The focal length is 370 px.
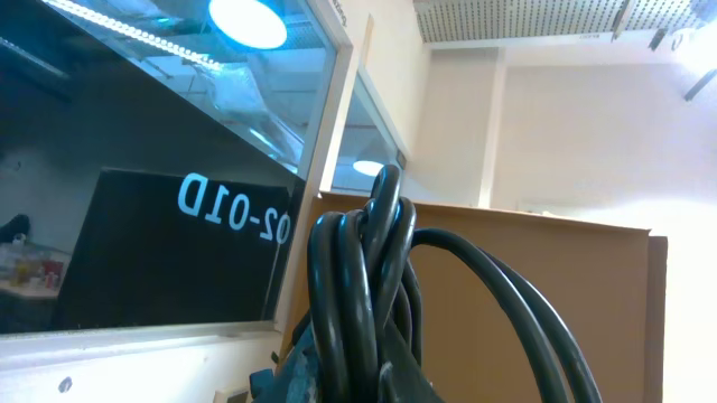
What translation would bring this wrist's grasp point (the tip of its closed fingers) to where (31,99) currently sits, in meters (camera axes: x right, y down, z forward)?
(-0.430, -0.169, 0.379)

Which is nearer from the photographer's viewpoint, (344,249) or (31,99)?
(344,249)

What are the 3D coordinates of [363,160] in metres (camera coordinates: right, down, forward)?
(0.021, -0.202, 1.777)

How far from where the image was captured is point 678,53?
185.5 centimetres

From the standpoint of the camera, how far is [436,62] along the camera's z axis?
2300 millimetres

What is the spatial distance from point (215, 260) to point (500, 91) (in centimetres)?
191.8

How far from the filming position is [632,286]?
2.514 feet

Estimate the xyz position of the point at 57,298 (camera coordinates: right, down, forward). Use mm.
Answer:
(-440, 141, 525)

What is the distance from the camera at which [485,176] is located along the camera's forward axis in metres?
2.06

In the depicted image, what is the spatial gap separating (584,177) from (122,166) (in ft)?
6.85

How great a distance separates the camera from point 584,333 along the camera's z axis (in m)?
0.78

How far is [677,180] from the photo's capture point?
5.826ft

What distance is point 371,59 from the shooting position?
56.12 inches

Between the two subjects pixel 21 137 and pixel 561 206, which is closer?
pixel 21 137

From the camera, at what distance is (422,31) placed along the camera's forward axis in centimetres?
203.6

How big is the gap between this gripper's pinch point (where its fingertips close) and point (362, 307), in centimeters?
2.5

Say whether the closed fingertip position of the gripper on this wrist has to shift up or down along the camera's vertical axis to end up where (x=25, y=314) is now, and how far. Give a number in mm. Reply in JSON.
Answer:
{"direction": "down", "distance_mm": 118}

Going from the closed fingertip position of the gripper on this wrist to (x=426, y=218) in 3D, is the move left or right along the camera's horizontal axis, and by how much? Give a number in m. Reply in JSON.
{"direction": "right", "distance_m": 0.174}

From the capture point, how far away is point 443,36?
2041 millimetres

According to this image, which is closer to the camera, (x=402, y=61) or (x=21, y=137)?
(x=21, y=137)

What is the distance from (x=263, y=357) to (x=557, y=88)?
2.09m

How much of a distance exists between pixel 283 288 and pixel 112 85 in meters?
0.69

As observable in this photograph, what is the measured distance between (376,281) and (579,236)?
878 mm

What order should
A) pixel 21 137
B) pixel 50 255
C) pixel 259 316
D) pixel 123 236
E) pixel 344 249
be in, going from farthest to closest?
pixel 259 316 → pixel 123 236 → pixel 50 255 → pixel 21 137 → pixel 344 249

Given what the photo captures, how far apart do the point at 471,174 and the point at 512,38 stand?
0.77 meters

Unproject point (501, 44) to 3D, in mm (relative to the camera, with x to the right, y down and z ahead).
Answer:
(799, -889, 2033)

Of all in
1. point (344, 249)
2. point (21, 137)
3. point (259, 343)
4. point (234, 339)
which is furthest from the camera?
point (259, 343)
